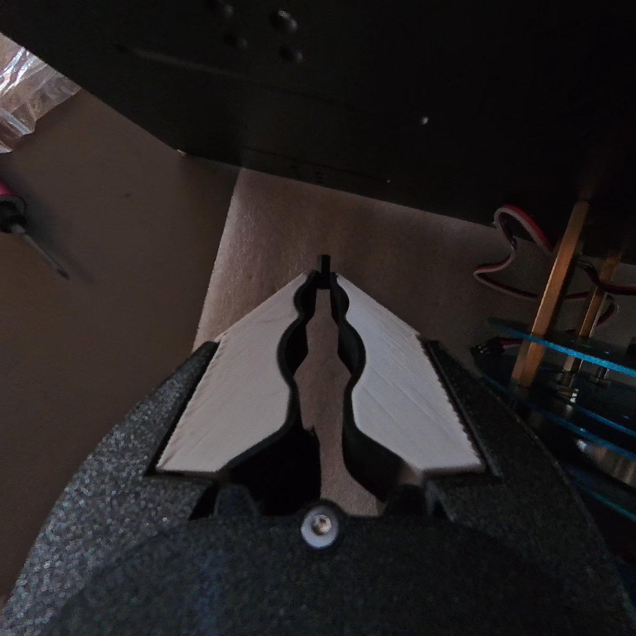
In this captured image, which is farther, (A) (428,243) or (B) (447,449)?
(A) (428,243)

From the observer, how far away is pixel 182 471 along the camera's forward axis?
0.212 feet

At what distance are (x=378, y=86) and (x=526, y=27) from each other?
2.7 centimetres

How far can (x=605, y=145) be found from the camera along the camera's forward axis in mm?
63

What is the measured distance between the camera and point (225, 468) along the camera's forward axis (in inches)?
2.55

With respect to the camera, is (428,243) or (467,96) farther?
(428,243)

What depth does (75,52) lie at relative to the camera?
0.078 metres

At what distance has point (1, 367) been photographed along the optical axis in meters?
0.154

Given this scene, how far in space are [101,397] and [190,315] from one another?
0.054 metres

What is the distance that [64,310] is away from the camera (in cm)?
15.6

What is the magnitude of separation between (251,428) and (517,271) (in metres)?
0.156

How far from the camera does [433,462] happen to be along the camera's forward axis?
0.213 ft

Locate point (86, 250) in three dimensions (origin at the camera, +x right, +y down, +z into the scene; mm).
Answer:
(-107, -31, 158)

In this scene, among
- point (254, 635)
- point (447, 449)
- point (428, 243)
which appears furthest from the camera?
point (428, 243)

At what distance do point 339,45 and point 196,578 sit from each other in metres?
0.082

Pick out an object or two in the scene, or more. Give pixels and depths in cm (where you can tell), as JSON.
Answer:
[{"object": "white foam sheet", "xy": [272, 220], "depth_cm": 16.1}, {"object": "plate stand brass standoffs", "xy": [550, 298], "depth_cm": 9.8}, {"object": "desk", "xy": [54, 384], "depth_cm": 15.5}, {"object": "red-white wire", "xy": [499, 266]}, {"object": "small black peg", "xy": [323, 262], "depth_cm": 15.4}, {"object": "black plate", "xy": [358, 58], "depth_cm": 5.5}]

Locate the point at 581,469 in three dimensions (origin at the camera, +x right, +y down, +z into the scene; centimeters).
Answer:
(6.4, 3.6, 8.1)

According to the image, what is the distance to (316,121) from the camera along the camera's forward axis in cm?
8.3
